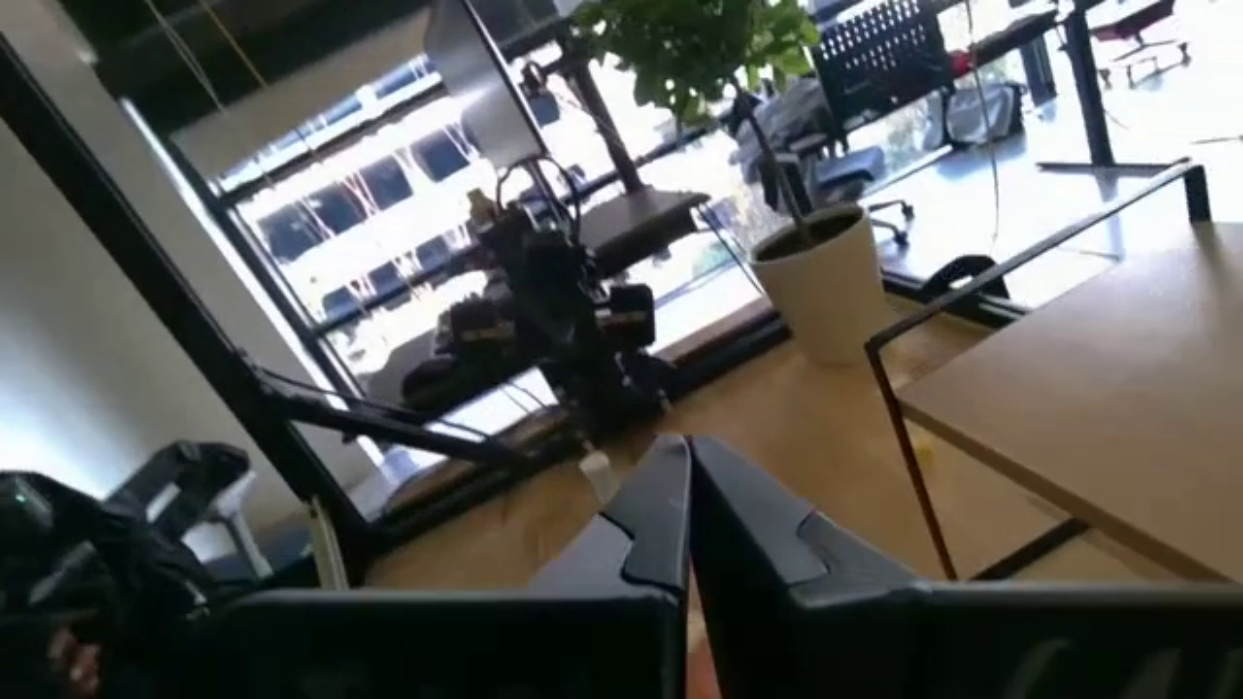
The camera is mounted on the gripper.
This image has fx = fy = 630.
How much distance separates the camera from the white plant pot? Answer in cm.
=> about 62.9 cm
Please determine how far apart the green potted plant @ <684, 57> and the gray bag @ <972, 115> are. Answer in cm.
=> about 395.4 cm
